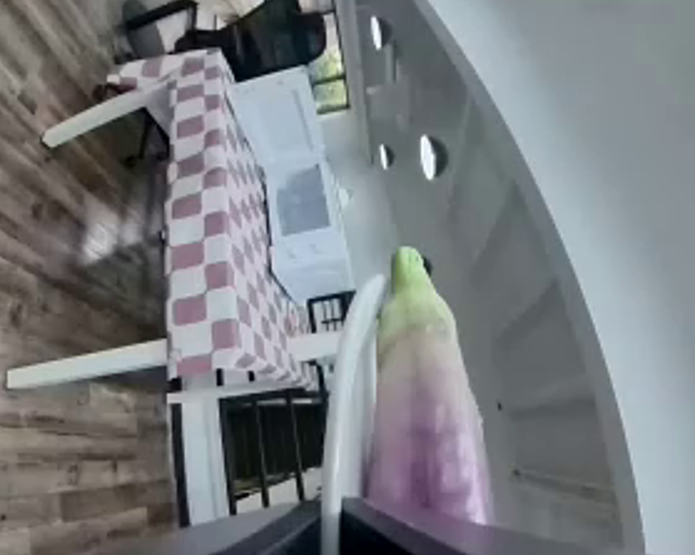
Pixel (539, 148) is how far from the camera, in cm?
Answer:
220.5 centimetres.
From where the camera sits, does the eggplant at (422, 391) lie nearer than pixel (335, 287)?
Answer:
Yes.
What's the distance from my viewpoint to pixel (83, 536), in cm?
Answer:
89.6 centimetres.
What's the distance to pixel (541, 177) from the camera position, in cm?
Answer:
210.7 centimetres.
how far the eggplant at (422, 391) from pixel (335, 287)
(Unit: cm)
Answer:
128.5 centimetres.
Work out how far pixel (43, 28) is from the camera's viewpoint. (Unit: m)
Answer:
1.151 metres.
